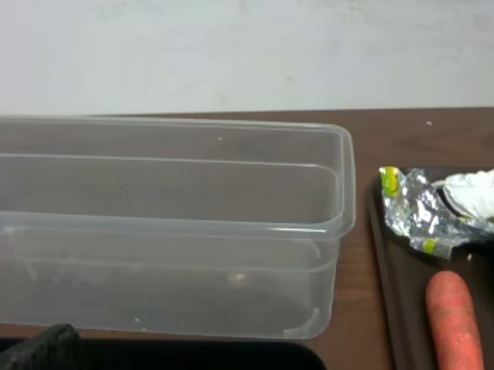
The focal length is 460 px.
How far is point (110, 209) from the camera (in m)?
0.393
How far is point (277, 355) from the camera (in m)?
0.243
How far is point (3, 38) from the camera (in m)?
0.551
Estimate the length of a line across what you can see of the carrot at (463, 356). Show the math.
Physical size ≈ 2.5 cm
Edges: (437, 361), (480, 353)
Apparent size = √((480 − 437)² + (361 − 353)²) = 44 px
